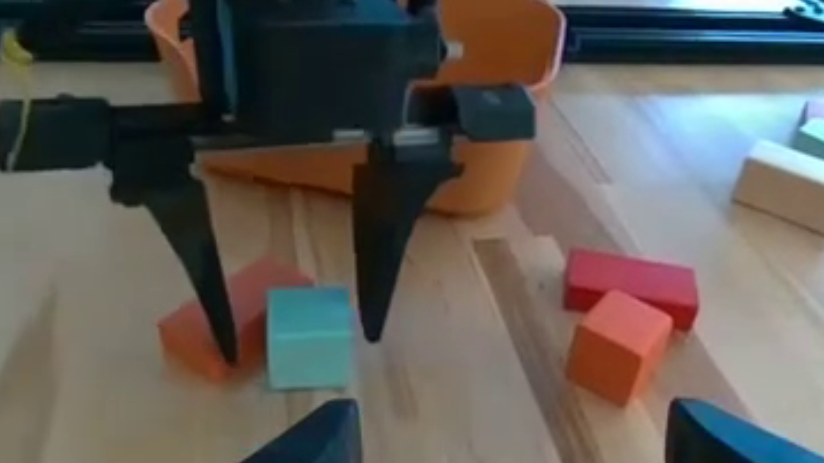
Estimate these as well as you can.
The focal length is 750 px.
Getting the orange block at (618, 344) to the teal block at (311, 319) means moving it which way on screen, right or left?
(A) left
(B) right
(A) left
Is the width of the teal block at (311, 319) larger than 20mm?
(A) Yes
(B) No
(A) Yes
